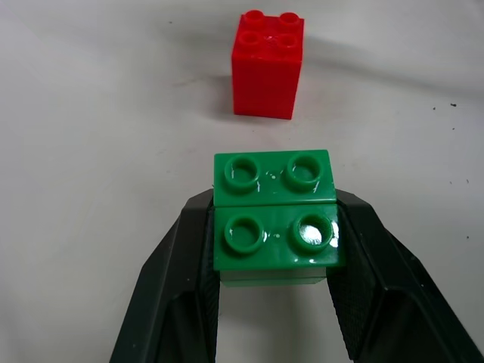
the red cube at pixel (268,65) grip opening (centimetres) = 2.8
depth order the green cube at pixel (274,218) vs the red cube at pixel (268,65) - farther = red cube
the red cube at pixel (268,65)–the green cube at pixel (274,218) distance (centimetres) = 7.2
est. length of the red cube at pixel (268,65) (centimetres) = 4.4
